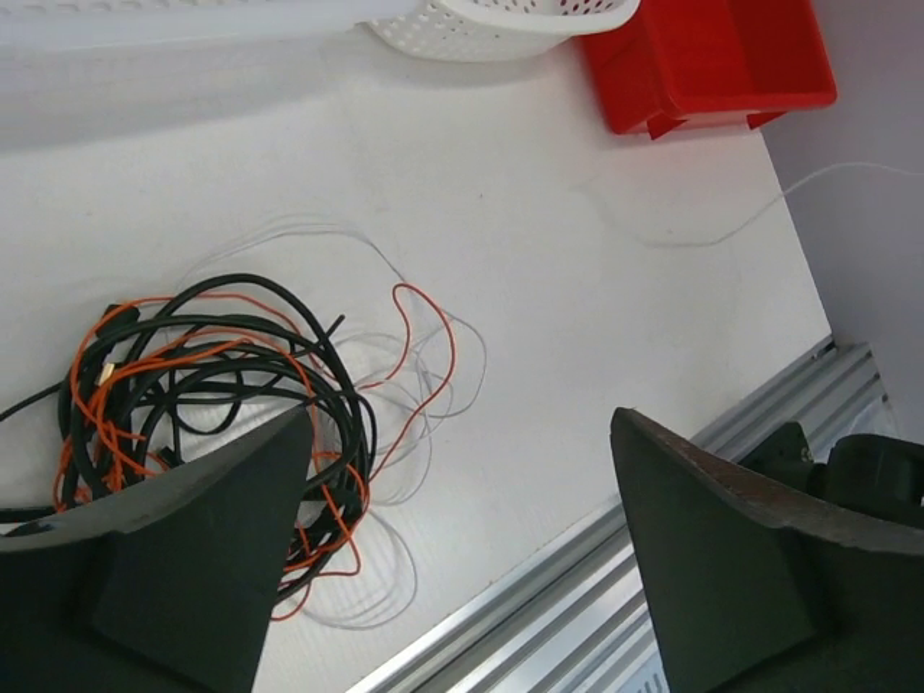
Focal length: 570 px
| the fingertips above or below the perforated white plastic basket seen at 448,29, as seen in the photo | below |
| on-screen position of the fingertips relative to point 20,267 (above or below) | below |
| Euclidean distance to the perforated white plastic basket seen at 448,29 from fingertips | 12.6 inches |
